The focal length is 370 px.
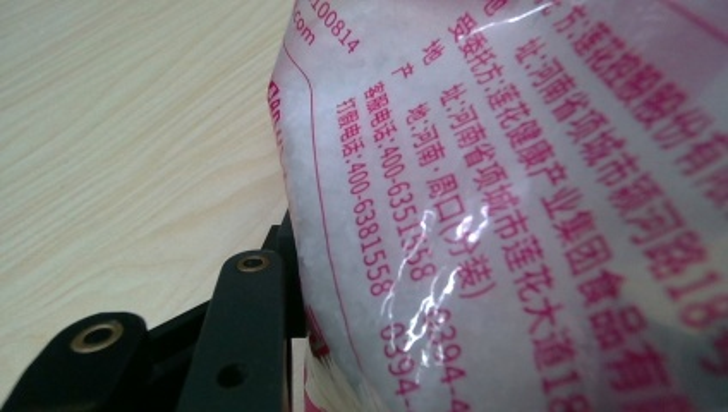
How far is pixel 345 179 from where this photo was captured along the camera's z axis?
0.09 m

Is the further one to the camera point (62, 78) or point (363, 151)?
point (62, 78)

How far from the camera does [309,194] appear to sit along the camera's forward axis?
3.63 inches

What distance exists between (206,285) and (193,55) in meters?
0.15

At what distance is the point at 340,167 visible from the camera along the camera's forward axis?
9.0 centimetres

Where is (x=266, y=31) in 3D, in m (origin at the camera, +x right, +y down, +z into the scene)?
(-0.058, -0.104, 0.221)

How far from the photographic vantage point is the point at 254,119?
0.610 ft

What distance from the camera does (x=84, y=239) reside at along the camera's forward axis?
16.2 centimetres

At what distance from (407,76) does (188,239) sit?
0.382 ft

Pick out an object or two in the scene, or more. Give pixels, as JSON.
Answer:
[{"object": "bag", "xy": [517, 206]}]

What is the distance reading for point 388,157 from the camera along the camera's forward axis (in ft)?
0.28

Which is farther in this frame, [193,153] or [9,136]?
[9,136]

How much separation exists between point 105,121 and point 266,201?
0.374 ft

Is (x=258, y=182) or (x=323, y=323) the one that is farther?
(x=258, y=182)

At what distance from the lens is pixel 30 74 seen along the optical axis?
229mm

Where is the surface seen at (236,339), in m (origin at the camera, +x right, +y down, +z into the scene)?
(-0.021, 0.021, 0.060)

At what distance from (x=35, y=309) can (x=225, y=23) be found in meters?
0.18

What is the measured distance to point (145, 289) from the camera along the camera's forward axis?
0.15 m
